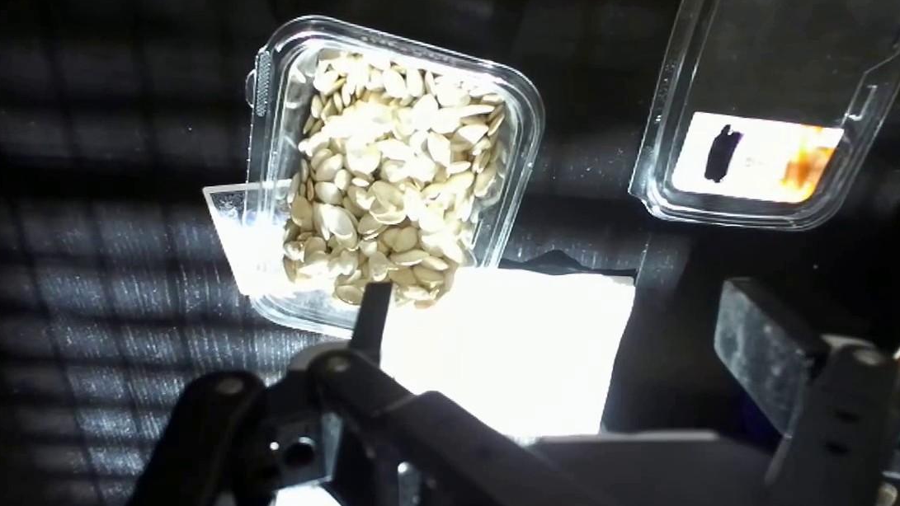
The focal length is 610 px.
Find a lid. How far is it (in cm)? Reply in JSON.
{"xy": [811, 3], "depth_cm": 33.1}
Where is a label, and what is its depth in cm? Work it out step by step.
Position in the image: (749, 158)
Edge pixels: (680, 150), (825, 167)
Size in pixels = sqrt((825 - 680)^2 + (167 - 150)^2) = 146 px
Real size ≈ 9.2 cm
Distance from the camera = focal length * real size / size in pixels = 610 * 9.2 / 146 = 38.4 cm
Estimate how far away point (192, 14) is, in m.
0.348
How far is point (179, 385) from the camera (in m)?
0.504
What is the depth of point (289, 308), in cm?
45.4
